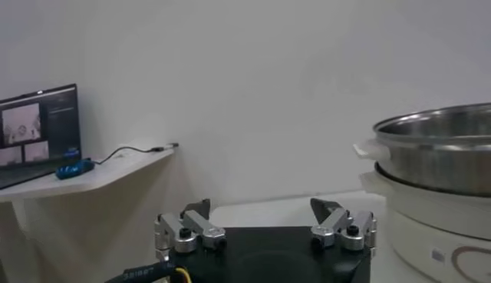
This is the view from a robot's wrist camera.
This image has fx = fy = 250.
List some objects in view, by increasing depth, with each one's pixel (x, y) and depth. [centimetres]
1. white electric steamer pot: [433, 168]; 32.5 cm
2. blue computer mouse: [83, 166]; 59.0 cm
3. black laptop: [40, 134]; 82.6 cm

